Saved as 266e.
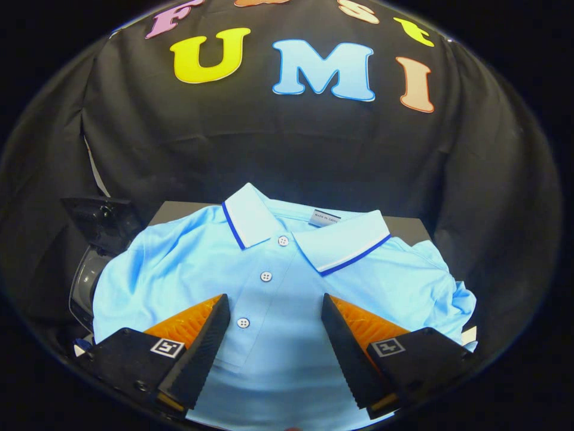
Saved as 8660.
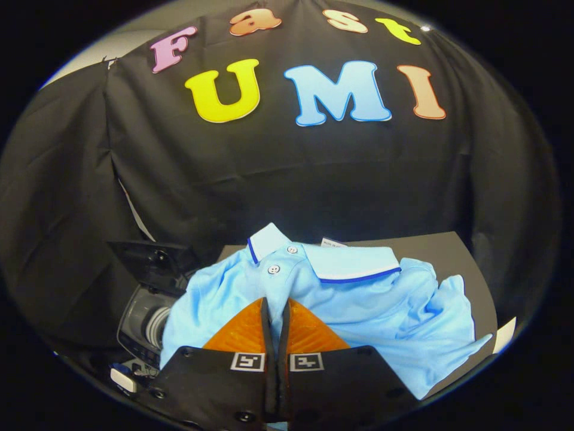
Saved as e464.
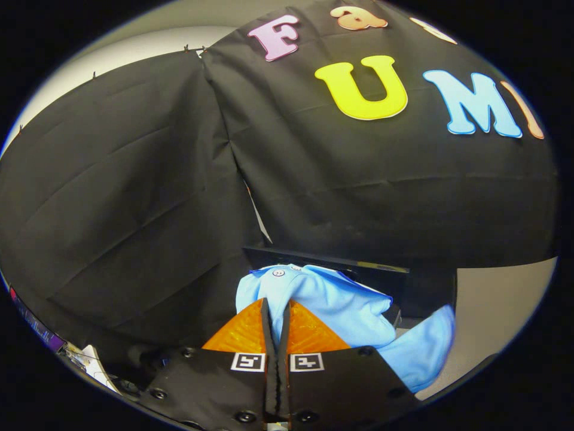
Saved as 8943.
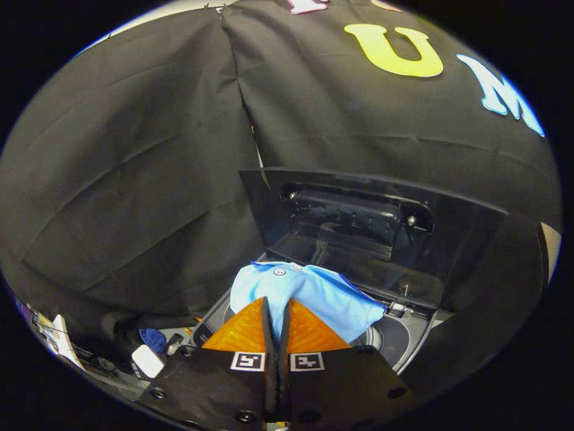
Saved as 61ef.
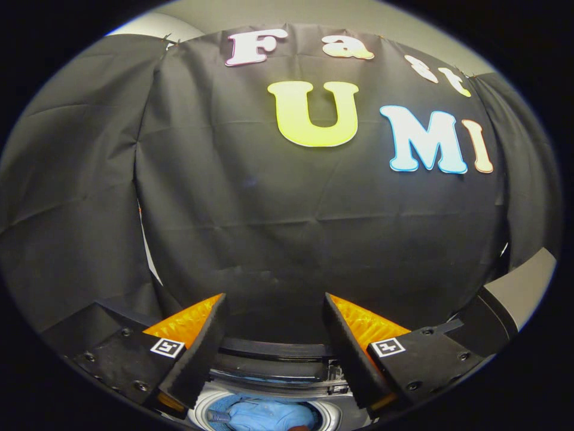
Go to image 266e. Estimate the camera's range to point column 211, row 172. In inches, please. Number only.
33
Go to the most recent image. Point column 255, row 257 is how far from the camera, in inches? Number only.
26
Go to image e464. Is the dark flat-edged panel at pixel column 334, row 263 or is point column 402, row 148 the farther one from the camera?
point column 402, row 148
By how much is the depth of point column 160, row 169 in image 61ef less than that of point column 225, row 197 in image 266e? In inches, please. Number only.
15
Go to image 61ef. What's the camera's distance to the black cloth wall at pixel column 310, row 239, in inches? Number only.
26
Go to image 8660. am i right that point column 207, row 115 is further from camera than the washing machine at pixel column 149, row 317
yes
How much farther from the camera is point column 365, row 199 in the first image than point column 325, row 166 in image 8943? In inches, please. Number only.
6
